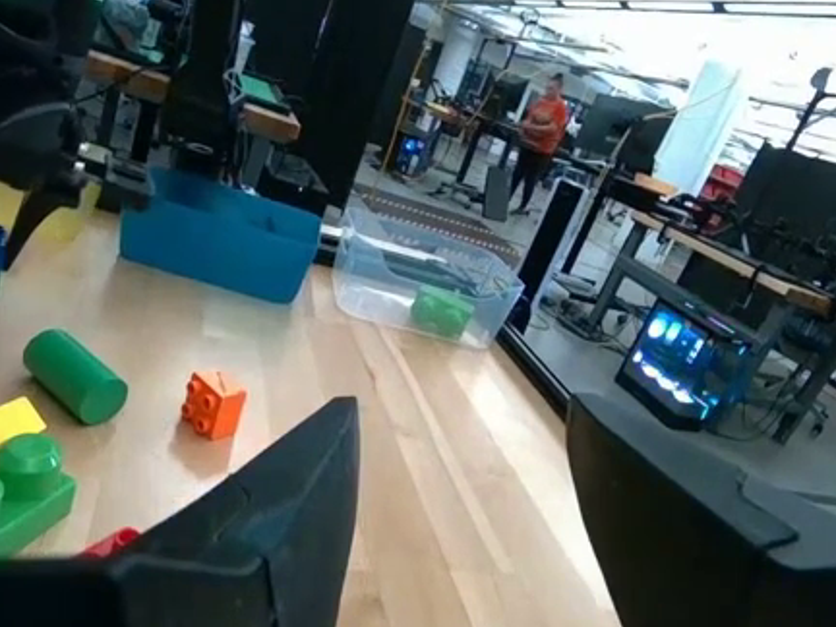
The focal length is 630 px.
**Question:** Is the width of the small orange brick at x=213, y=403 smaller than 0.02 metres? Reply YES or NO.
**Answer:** NO

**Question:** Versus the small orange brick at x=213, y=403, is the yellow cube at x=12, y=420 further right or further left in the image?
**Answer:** left

